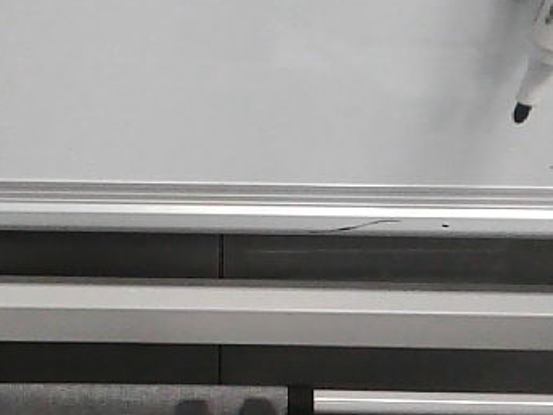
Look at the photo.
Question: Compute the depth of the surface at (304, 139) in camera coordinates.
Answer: Roughly 0.272 m.

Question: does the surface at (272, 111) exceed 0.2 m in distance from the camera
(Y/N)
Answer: Y.

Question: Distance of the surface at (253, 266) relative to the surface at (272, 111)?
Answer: Roughly 0.071 m.

